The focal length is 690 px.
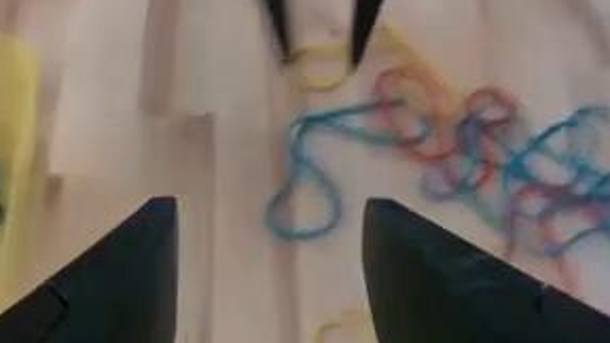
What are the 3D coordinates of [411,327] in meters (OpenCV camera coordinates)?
(0.013, 0.019, 0.091)

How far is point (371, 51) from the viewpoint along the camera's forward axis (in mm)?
436

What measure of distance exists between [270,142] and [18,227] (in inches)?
5.74

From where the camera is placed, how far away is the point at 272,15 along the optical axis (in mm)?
327

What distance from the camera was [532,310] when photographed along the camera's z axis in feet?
0.243

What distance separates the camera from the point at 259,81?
0.407 meters

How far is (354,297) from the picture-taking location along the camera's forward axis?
0.354 m

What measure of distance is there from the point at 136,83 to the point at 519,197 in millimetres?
226

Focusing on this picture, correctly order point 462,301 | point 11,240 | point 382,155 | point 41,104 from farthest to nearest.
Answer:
point 382,155, point 41,104, point 11,240, point 462,301

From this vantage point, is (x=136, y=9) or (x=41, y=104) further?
(x=136, y=9)

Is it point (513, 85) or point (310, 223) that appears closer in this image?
point (310, 223)

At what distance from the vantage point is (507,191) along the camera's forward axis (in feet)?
1.326

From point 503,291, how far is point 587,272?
33.9 cm

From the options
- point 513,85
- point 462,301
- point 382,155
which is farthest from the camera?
point 513,85

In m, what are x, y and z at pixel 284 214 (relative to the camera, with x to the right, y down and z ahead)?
(-0.012, 0.022, 0.368)

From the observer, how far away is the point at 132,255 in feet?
0.269

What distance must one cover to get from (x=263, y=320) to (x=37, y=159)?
145 mm

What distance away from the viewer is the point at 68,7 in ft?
1.334

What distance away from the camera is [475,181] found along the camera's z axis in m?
0.404

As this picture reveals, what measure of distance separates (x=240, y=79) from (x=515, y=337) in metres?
0.349

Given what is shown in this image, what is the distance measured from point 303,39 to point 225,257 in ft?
0.513

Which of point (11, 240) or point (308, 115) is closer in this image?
point (11, 240)

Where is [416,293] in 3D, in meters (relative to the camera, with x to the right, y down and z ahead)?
(0.013, 0.015, 0.088)
